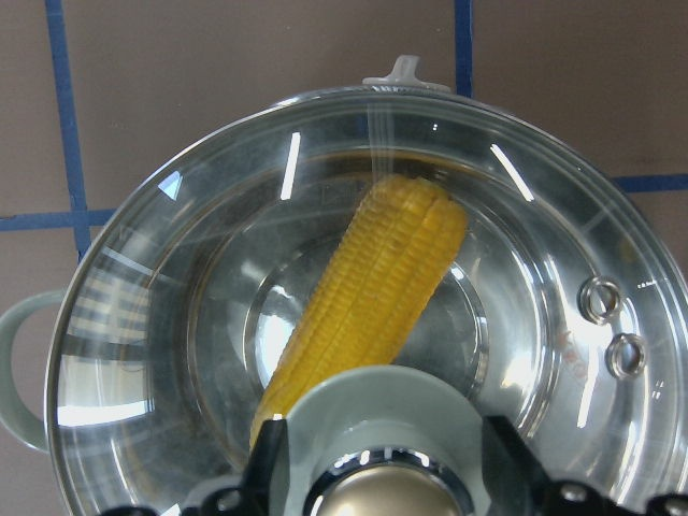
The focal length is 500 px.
How far back from the lens is point (18, 143)?
A) 30.4 cm
B) 49.3 cm
C) 18.7 cm
D) 80.1 cm
-> A
Calculate the distance from point (538, 54) to point (488, 298).
A) 10.3 cm
B) 14.6 cm
-> B
Give me the depth of point (155, 227).
A) 18.4 cm
B) 32.7 cm
-> A
Could you estimate how far point (397, 392) is from the camera?
A) 23.4 cm
B) 14.9 cm
-> B
depth from camera for point (318, 55)
A) 46.0 cm
B) 29.3 cm
C) 72.1 cm
D) 18.7 cm
-> B
Camera-to-point (538, 54) range?
A) 11.6 cm
B) 18.4 cm
C) 29.0 cm
-> C
From this vantage point, how far off is point (488, 298)?
A) 27.3 cm
B) 16.8 cm
-> A
What's the z-distance of point (266, 59) from the camera?
A) 29.4 cm
B) 3.4 cm
C) 7.0 cm
D) 14.3 cm
-> A
